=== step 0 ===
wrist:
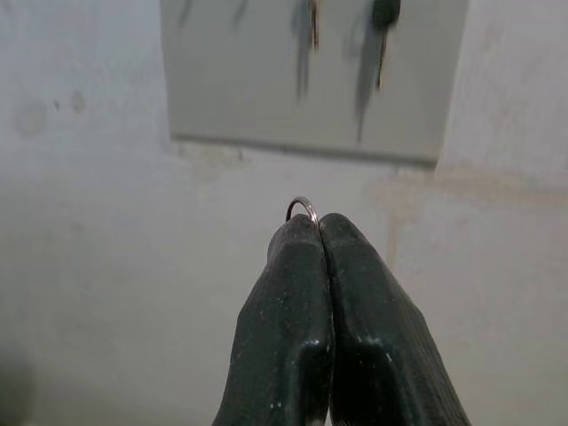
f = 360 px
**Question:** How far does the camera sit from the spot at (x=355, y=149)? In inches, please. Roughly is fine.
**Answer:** 14

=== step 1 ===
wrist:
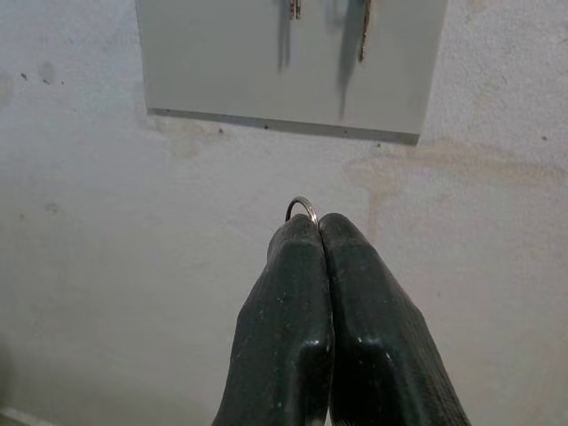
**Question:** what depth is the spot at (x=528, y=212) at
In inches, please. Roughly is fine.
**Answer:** 13

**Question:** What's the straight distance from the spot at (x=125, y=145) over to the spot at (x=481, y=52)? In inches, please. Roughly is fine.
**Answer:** 15

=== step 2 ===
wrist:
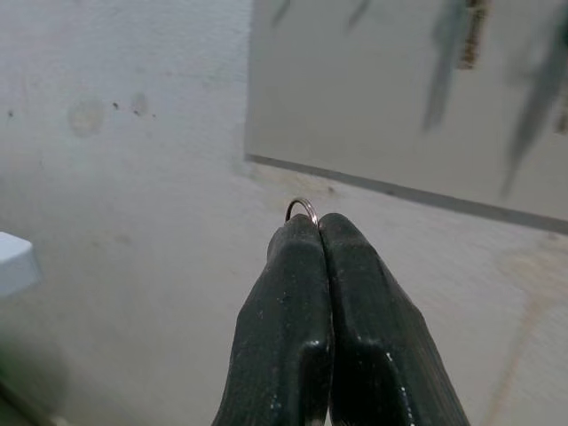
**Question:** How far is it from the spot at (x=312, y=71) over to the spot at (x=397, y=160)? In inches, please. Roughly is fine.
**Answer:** 4

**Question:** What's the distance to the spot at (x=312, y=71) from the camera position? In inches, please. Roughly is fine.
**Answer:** 11

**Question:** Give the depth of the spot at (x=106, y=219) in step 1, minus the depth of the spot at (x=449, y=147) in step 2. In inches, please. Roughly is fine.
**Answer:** 9

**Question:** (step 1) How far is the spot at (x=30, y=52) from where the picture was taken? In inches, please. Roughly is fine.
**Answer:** 17

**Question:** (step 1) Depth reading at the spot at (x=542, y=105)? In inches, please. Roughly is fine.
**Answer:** 11

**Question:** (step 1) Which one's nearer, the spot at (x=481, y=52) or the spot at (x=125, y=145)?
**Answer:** spot at (x=481, y=52)

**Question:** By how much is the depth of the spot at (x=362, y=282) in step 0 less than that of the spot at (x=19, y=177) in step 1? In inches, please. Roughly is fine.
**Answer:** 18

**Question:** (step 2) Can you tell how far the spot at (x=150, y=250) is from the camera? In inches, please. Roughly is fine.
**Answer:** 18

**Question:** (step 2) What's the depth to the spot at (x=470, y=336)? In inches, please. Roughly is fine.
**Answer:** 12

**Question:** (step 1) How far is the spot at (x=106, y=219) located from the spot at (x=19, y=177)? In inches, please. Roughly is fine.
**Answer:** 6

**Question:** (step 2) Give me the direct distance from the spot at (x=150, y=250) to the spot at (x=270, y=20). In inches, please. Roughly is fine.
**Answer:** 12

